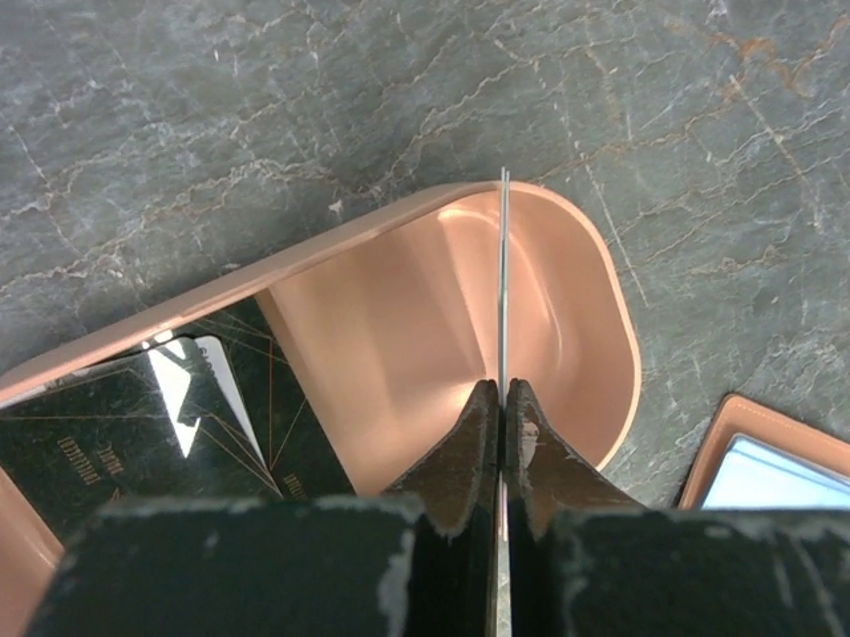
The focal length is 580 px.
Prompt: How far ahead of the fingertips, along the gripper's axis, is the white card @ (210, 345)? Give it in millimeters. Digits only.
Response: 14

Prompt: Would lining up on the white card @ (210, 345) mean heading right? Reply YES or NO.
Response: NO

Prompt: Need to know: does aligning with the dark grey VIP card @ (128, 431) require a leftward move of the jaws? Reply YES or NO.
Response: YES

